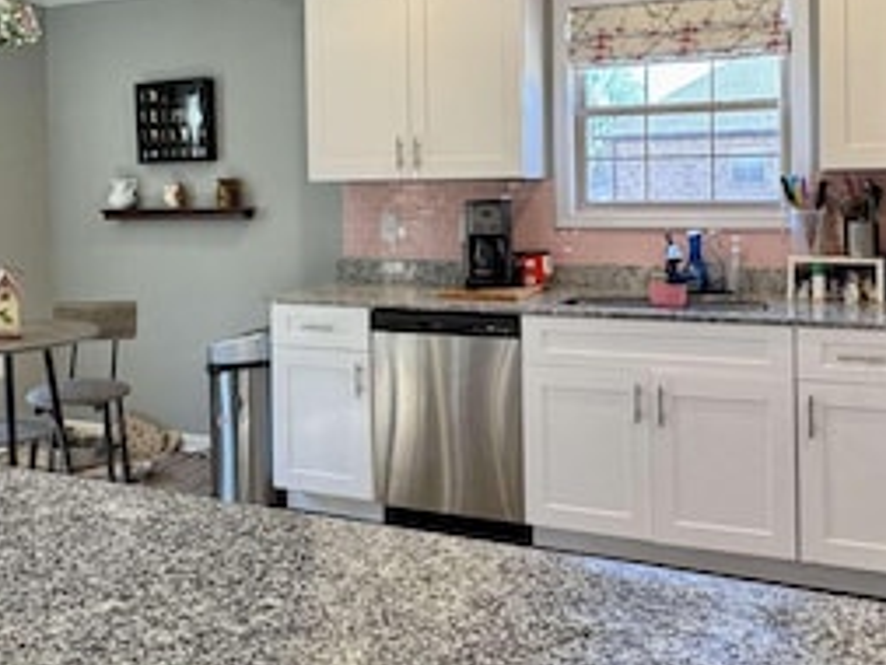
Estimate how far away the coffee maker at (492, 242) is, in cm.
403.9
